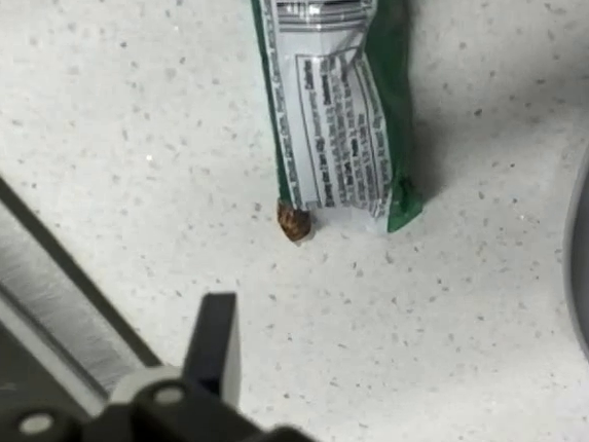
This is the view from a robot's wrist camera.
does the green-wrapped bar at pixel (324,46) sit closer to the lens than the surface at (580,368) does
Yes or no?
yes
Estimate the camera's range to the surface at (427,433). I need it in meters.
0.329
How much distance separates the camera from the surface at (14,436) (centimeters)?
10.3
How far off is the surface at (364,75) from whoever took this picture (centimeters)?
21.2
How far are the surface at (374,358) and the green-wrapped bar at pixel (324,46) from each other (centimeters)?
14.7
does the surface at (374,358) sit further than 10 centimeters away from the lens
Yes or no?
yes
